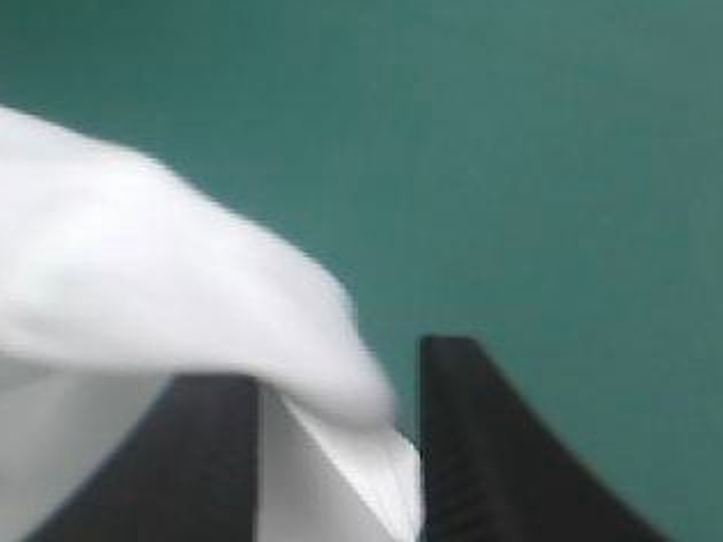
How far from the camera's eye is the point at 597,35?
308 mm

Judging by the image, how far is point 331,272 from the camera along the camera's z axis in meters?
0.274

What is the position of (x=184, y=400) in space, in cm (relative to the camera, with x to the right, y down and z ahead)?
(-1.6, 1.2, 10.4)

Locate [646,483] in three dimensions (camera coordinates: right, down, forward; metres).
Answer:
(0.063, 0.047, 0.266)

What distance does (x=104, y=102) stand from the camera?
0.284 m

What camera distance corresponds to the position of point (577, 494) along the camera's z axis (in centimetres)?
9.0

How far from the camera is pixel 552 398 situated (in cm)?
27.0

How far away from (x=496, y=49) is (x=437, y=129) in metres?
0.031

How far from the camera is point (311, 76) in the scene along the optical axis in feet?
0.963

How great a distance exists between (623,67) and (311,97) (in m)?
0.086

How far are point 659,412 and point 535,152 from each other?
0.070m

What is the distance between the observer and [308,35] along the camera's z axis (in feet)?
0.978

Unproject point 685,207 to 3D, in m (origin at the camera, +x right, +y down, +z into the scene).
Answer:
(0.082, -0.016, 0.292)

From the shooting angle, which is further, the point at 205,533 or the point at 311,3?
the point at 311,3

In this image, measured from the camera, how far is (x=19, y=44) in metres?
0.287

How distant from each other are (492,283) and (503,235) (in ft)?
0.044

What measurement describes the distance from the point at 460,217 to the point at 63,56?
110mm

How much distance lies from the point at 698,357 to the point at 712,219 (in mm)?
37

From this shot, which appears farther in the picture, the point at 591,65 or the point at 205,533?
the point at 591,65

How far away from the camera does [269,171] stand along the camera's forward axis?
0.926 feet

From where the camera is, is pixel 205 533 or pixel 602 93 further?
pixel 602 93
